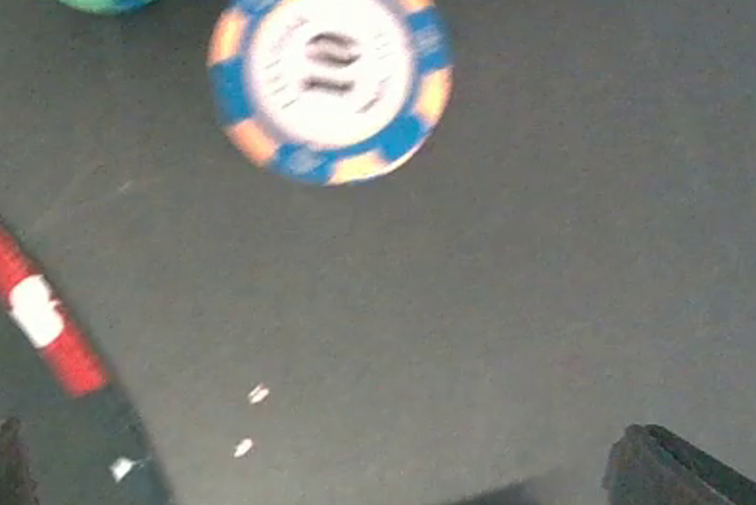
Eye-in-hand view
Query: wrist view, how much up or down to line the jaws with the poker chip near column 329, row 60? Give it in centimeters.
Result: up by 3.8
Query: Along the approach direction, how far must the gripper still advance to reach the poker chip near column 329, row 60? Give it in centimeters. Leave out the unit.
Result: 5.6
